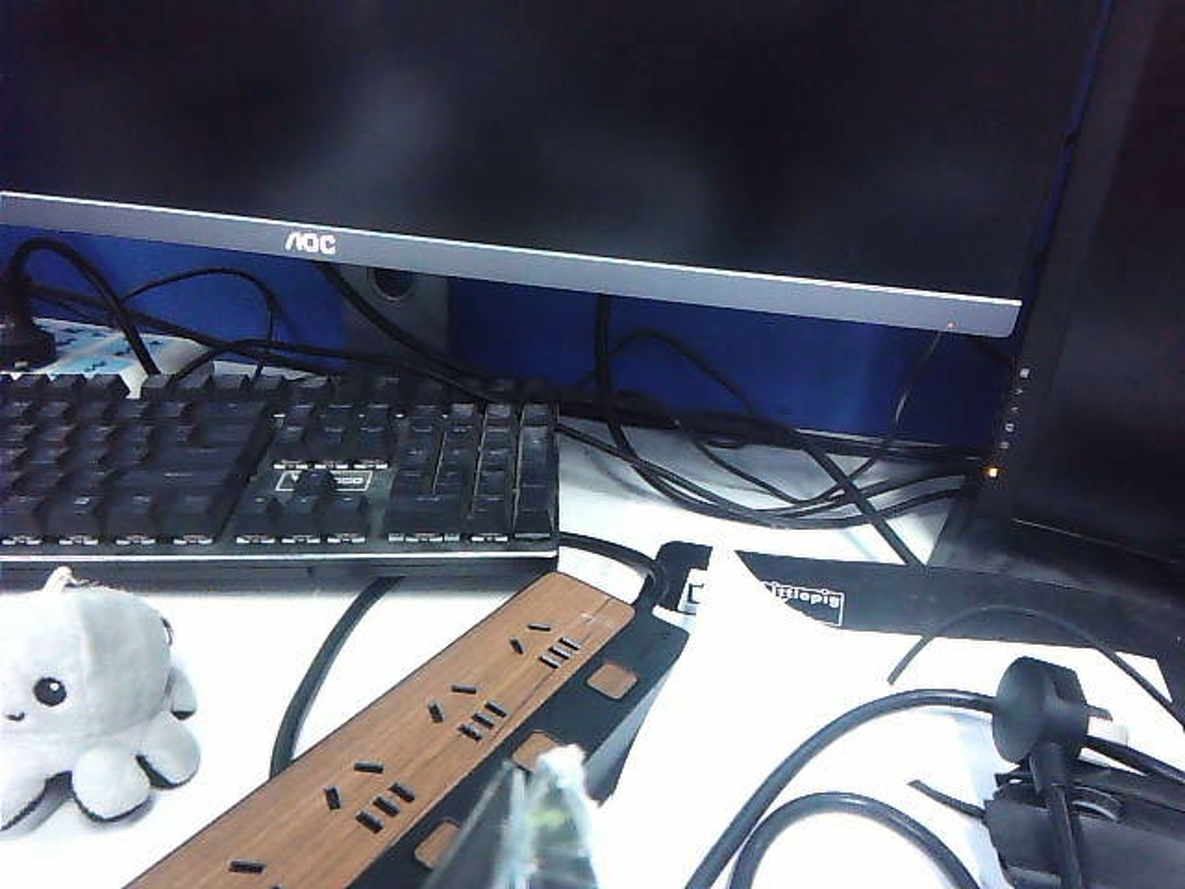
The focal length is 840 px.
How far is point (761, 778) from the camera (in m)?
0.30
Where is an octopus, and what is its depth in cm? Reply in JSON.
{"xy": [84, 695], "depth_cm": 26.3}
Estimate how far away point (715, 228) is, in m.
0.36
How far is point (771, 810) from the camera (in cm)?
28.6
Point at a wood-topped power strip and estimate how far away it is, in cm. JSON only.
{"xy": [410, 743], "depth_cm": 26.4}
